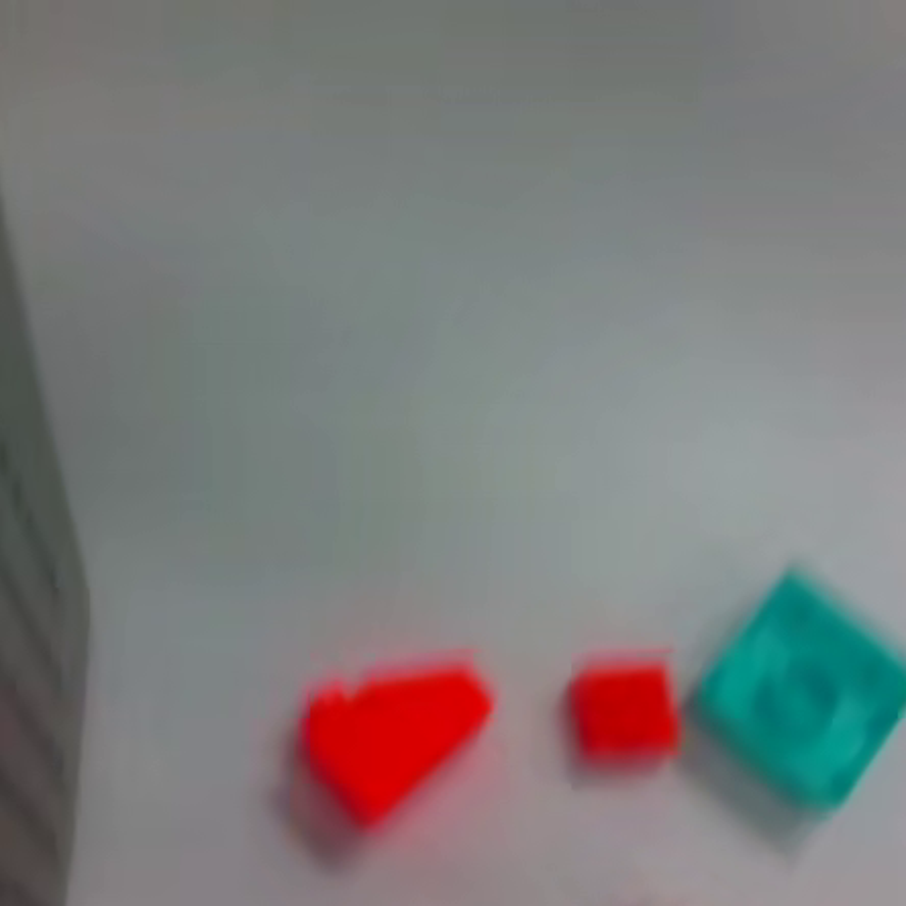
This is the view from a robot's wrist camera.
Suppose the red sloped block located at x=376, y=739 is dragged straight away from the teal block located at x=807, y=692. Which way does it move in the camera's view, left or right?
Left
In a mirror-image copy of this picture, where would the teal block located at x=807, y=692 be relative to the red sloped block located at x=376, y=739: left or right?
Left
